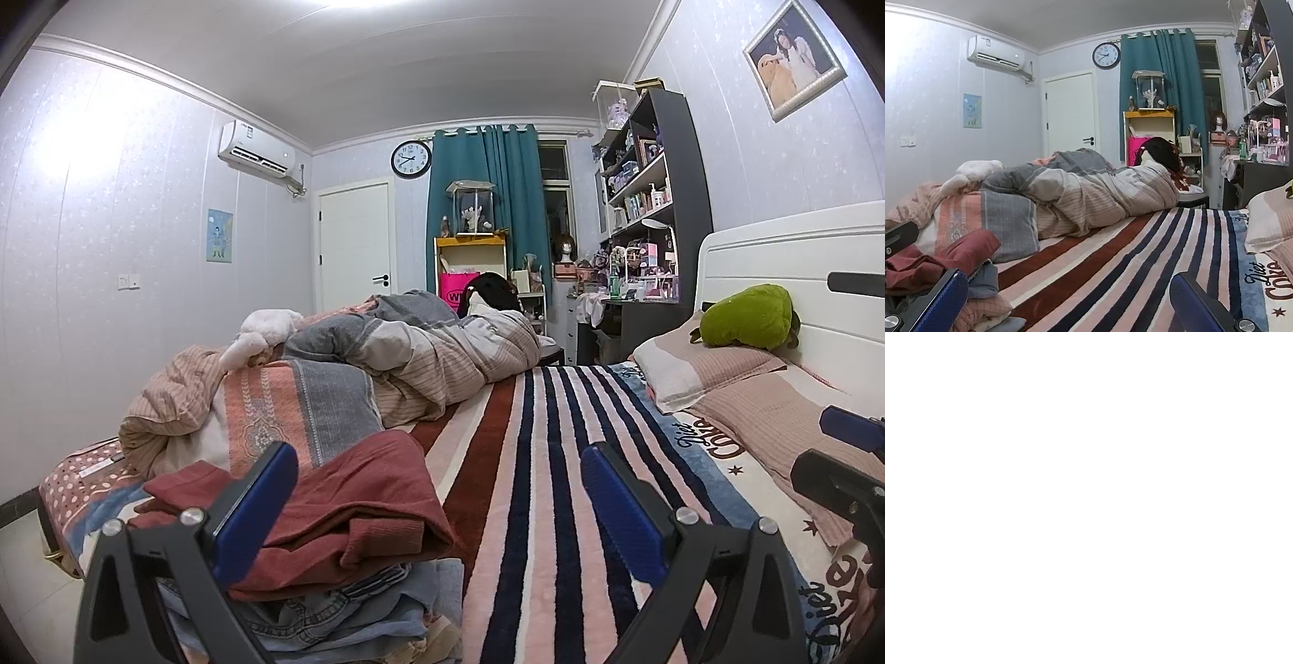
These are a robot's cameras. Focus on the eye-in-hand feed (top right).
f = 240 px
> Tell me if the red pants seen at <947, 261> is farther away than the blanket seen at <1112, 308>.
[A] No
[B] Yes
A
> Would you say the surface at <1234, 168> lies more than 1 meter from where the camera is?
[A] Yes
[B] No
A
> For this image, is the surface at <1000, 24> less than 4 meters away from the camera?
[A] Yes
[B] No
A
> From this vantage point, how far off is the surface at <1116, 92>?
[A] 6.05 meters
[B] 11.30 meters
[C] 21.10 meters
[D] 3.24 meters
D
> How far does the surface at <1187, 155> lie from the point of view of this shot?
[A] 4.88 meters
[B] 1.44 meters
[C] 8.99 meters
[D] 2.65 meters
D
